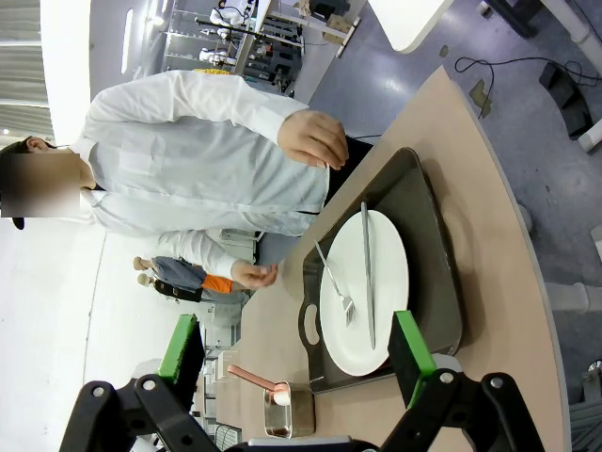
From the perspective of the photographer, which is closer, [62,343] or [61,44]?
[61,44]

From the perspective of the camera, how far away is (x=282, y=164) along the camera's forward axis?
33.73 inches

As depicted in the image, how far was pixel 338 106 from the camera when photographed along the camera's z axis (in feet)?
8.856

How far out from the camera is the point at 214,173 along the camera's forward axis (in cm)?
80.7

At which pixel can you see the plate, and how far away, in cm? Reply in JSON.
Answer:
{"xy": [389, 266], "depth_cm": 46.8}

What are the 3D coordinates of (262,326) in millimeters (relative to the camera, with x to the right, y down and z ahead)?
(-124, 294, 1054)

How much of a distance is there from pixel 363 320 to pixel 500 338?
24.8cm

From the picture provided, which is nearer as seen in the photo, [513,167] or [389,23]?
[389,23]

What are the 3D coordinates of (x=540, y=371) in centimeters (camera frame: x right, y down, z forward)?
(21.9, 12.6, 24.1)

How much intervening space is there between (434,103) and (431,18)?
191 millimetres

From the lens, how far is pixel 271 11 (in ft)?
8.443

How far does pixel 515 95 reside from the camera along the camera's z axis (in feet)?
3.796

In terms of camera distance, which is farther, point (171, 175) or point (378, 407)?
point (171, 175)

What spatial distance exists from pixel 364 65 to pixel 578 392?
2.456m

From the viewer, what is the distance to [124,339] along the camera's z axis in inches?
187.50

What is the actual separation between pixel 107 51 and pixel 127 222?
368.6 cm

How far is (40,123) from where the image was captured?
12.530 feet

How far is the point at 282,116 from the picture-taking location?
0.568 meters
